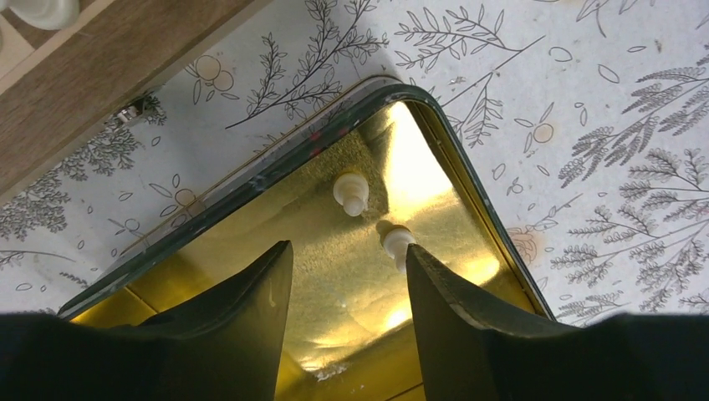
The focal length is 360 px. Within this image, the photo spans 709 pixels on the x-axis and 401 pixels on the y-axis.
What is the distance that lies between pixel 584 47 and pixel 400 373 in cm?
19.7

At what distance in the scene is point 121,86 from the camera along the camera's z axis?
0.411 feet

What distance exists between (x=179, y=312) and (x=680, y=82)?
0.701ft

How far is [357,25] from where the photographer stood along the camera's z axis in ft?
0.47

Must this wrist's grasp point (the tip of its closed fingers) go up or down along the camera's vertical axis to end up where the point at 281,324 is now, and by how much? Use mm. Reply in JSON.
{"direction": "down", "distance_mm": 22}

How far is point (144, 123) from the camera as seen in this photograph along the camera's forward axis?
15.5cm

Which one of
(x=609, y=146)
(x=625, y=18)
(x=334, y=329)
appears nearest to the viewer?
(x=625, y=18)

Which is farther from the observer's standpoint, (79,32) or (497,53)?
(497,53)

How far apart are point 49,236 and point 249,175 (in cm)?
10.7

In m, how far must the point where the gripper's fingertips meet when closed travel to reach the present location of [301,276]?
0.05

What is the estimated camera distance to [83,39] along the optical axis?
118 mm

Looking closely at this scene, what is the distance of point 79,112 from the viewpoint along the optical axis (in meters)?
0.13

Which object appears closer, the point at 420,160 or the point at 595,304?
the point at 420,160

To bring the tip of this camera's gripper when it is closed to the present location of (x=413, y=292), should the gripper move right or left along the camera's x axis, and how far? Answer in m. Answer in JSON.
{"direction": "right", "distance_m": 0.022}

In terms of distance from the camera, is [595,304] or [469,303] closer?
[469,303]

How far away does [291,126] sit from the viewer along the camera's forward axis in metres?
0.16

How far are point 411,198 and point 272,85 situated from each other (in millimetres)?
80

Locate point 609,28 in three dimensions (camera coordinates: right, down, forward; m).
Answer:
(0.105, -0.073, 0.148)

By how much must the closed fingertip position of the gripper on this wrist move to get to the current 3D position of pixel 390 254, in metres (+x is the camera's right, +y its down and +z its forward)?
(0.019, 0.006, 0.026)

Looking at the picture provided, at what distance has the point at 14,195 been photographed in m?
0.16

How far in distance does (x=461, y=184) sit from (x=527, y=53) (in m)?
0.06

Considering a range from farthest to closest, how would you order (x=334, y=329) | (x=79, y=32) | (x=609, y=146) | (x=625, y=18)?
(x=334, y=329), (x=609, y=146), (x=625, y=18), (x=79, y=32)

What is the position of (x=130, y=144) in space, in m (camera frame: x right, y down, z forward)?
(-0.100, -0.026, 0.158)

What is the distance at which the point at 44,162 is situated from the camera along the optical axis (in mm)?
140

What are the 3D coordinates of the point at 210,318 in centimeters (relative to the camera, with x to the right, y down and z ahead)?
(-2.9, 2.3, 7.2)

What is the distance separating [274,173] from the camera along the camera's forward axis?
0.379 feet

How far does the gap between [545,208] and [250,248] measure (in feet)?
0.49
